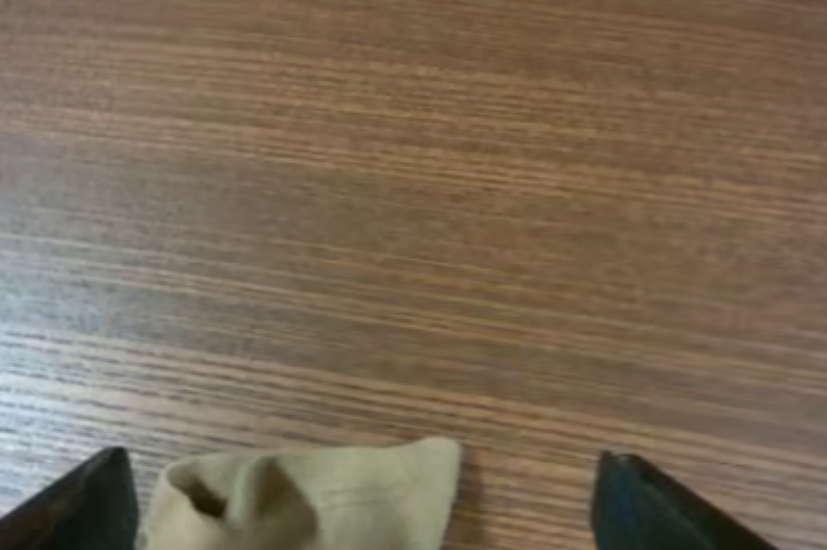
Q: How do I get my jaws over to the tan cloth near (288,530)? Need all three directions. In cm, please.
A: The fingertips need to go 2.1 centimeters to the left, 5.1 centimeters down and 3.8 centimeters forward.
